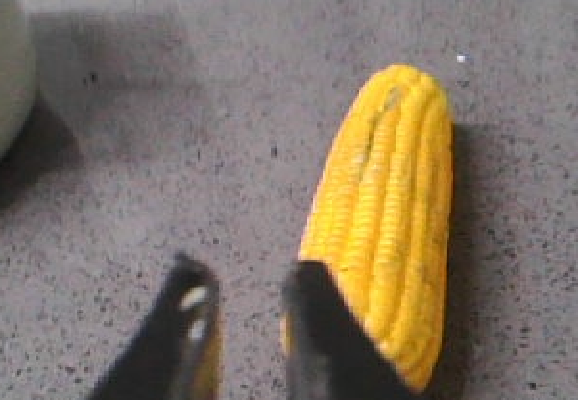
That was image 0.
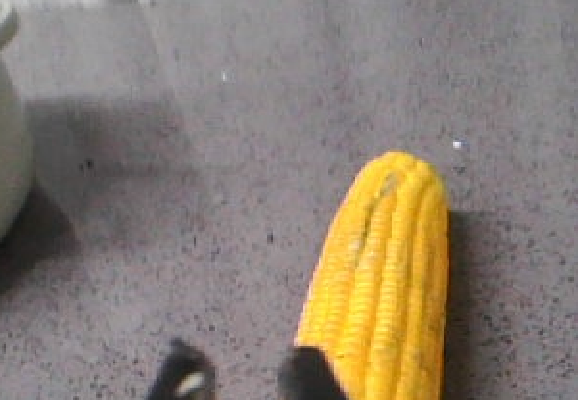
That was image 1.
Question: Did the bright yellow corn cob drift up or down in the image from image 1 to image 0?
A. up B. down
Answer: A

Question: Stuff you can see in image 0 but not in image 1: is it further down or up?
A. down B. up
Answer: A

